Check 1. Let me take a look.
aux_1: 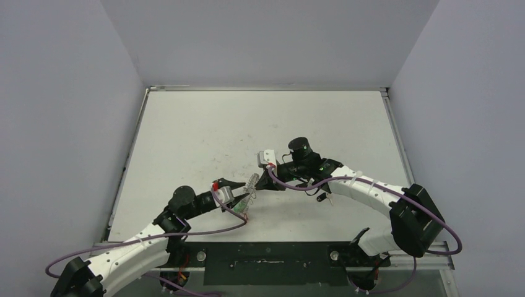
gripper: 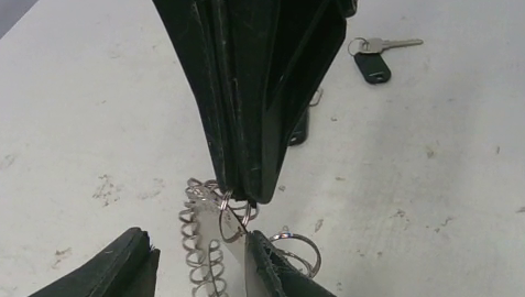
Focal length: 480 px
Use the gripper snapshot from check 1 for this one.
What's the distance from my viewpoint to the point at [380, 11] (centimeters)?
About 48.0cm.
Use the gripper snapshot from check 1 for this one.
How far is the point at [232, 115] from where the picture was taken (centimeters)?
About 16.4cm from the camera.
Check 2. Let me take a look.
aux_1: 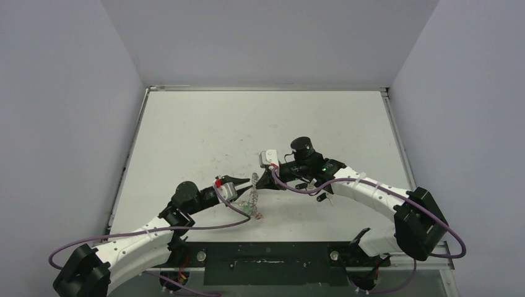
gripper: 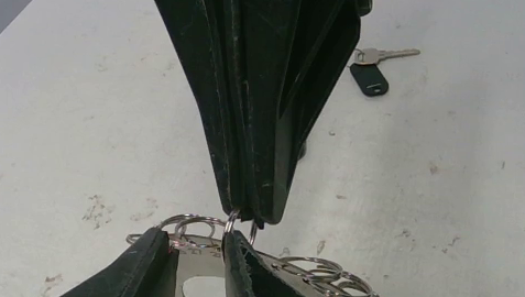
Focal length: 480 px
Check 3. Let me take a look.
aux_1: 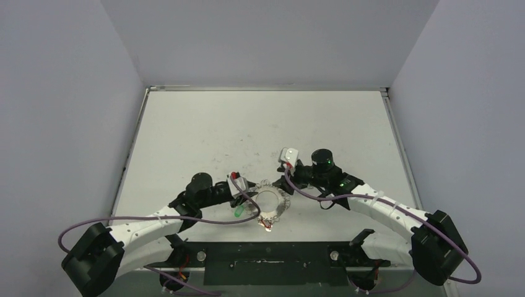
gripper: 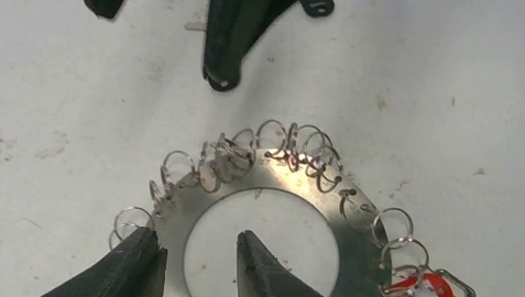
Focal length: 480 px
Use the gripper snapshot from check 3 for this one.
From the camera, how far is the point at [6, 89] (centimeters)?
34.6cm, roughly.
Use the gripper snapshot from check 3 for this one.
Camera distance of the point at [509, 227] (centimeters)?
About 26.4cm.
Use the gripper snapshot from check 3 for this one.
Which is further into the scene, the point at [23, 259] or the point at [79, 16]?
It's the point at [79, 16].
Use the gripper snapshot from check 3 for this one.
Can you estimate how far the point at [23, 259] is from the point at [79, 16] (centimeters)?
roughly 20.5cm
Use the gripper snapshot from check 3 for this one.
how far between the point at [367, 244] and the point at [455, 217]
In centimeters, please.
Straight line: 5.0cm.
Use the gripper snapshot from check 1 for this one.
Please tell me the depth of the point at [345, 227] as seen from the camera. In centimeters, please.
32.9cm or so.
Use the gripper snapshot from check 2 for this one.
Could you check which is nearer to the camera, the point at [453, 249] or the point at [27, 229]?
Looks like the point at [453, 249].
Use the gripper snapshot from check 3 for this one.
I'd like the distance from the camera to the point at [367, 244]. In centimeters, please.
It's about 26.3cm away.
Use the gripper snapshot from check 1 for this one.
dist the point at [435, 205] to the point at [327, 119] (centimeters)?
About 11.6cm apart.
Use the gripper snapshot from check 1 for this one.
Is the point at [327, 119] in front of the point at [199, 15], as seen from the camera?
nope
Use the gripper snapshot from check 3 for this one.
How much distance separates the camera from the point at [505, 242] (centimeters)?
Roughly 25.9cm.
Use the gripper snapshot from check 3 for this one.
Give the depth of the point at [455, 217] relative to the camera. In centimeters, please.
Its depth is about 26.8cm.
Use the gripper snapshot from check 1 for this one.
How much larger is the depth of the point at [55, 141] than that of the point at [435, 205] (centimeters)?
My estimate is 14.8cm.
